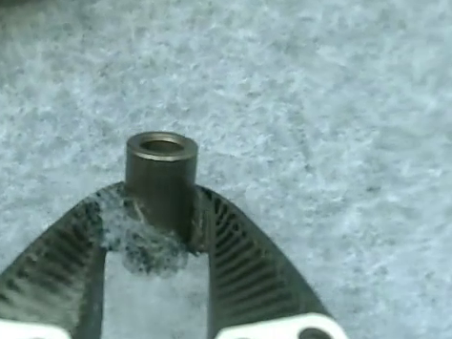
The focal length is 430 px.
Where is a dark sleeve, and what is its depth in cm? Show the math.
Position in the image: (160, 172)
Opposite edges: (156, 226), (163, 132)
Size in the image = √((163 − 156)² + (226 − 132)²) = 94 px
Real size ≈ 2.4 cm
Distance from the camera = focal length × real size ÷ size in the image = 430 × 2.4 ÷ 94 = 11.0 cm
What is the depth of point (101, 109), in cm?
14.5
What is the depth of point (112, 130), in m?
0.15
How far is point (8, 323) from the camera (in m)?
0.07
